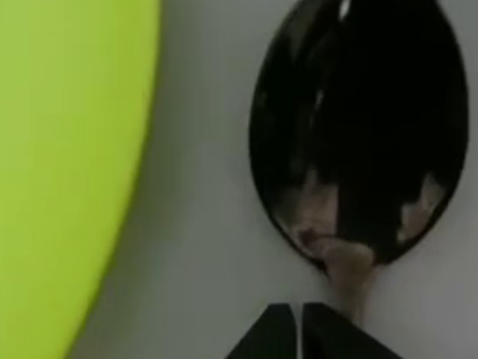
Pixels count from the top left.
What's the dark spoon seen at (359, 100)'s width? Edge to edge, the dark spoon seen at (359, 100) spans 4.2 centimetres.
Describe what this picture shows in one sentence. A shiny, dark-looking spoon lies on a pale grey surface beside a bright yellow-green object with a curved edge, with black gripper tips at the bottom.
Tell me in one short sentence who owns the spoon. I can't tell who owns the spoon from a photo.
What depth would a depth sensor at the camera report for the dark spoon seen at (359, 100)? The scene depth at the dark spoon seen at (359, 100) is 10.1 centimetres.
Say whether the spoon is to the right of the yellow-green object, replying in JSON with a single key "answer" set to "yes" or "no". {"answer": "yes"}
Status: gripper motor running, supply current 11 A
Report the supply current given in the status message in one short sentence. The supply current is 11 A.
